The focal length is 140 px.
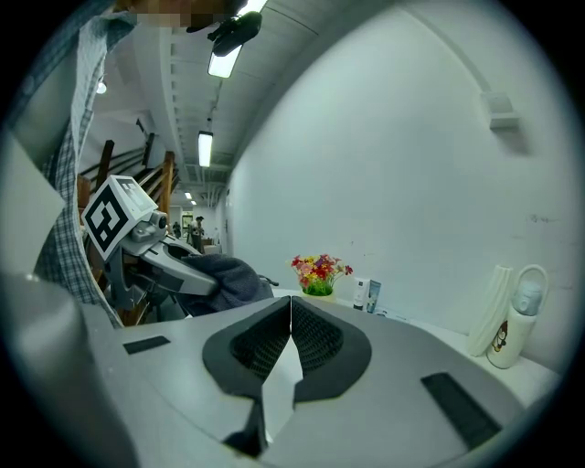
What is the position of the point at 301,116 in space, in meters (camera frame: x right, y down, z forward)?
(0.058, -0.739, 0.740)

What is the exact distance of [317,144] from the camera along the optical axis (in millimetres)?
638

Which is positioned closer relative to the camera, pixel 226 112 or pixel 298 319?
pixel 298 319

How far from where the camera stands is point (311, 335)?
0.259 feet

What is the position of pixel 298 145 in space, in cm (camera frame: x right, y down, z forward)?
(3.9, -53.0, 77.8)

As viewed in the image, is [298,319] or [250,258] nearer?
[298,319]

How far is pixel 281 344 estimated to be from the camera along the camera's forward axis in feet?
0.291

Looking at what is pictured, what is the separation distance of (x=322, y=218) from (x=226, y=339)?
619 millimetres

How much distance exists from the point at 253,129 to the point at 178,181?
3.121m

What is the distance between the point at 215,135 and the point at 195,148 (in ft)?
2.273

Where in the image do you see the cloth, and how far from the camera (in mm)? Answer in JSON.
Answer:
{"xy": [234, 279], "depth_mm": 171}

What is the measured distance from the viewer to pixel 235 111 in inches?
60.07

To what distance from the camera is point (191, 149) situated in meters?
2.289

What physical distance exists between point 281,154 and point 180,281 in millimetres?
1033

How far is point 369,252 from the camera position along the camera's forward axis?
0.443 meters

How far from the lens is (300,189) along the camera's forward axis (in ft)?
2.531

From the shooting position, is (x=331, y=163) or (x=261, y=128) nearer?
(x=331, y=163)

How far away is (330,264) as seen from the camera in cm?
37.4
